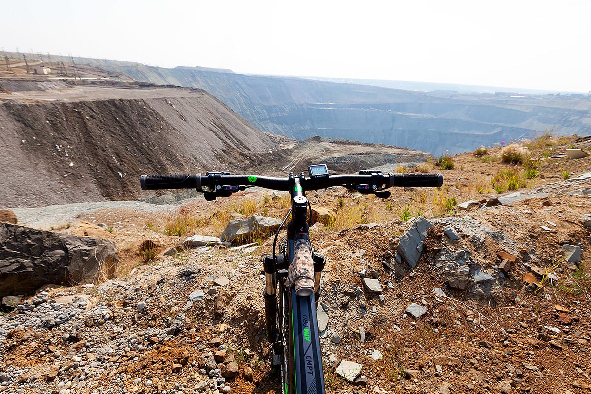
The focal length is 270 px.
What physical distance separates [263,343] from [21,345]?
256 cm

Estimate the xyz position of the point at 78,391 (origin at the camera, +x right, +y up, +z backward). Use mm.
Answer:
(-2018, -1803, -2480)

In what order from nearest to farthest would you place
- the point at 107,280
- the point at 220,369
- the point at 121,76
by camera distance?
the point at 220,369 → the point at 107,280 → the point at 121,76

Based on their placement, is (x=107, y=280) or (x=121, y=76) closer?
(x=107, y=280)

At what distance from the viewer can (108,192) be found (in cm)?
1748

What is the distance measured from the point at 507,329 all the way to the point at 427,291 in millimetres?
869

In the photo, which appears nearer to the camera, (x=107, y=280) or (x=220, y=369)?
(x=220, y=369)

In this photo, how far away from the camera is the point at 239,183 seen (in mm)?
2182

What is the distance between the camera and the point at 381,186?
7.61 ft

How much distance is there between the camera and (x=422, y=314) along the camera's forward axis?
3.27 m

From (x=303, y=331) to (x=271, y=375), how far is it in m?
1.61

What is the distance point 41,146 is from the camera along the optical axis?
17.9 m

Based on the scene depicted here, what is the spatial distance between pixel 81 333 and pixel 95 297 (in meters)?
0.56

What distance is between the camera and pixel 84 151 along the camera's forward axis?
749 inches

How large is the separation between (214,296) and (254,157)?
27075 mm

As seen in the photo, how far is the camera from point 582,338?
112 inches

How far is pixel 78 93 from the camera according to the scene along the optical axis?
2838cm

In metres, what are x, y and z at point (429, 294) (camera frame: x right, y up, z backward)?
(1.74, -1.27, -3.46)

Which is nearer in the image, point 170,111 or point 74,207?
point 74,207

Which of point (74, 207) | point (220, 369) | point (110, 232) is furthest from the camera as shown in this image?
point (74, 207)

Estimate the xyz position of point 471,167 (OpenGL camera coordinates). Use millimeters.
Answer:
(7135, 1191, -10859)

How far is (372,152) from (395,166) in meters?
10.1

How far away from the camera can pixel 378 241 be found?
13.5ft
